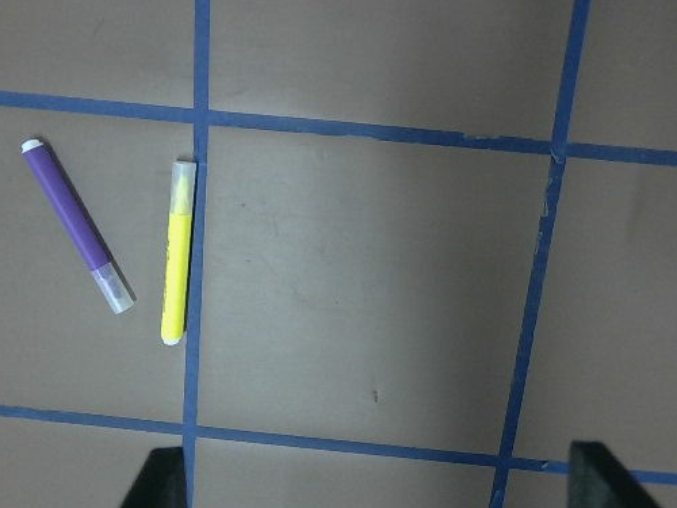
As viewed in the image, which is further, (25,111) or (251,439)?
(251,439)

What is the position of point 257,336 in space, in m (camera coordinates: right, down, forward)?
(-0.059, 0.061, 0.463)

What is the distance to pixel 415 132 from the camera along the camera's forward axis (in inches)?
16.49

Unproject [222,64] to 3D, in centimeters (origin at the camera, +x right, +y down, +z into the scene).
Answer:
(-7.6, -12.5, 41.0)

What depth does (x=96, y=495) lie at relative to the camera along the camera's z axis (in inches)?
19.93

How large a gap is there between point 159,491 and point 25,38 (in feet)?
1.252

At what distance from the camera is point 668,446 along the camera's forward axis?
1.573ft

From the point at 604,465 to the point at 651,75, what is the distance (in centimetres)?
34.7

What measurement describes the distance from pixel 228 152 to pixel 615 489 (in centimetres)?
34.7

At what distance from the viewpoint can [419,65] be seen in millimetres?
407

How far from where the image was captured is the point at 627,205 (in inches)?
16.90

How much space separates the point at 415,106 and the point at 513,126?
0.067 metres

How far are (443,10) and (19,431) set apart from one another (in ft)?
1.454

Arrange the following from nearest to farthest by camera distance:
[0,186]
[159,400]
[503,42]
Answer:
[503,42]
[0,186]
[159,400]

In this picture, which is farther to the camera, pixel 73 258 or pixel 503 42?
pixel 73 258

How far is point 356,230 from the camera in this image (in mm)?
439

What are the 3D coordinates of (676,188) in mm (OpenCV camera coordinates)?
(227, -44, 425)

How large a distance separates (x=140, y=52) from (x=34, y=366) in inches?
9.83

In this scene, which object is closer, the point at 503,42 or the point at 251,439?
the point at 503,42

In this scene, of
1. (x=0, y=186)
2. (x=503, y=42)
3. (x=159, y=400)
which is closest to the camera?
(x=503, y=42)

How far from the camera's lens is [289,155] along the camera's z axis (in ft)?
1.395

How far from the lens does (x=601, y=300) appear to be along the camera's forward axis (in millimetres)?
448

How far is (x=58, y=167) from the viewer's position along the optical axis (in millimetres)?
431
